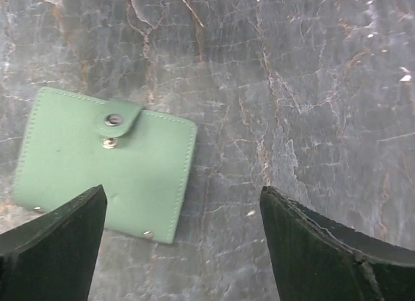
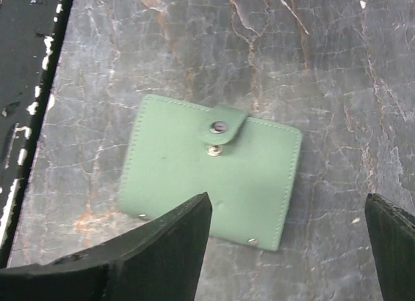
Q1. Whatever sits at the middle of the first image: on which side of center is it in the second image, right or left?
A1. right

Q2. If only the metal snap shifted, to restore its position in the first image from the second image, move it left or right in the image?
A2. left

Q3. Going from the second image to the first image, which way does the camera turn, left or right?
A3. right

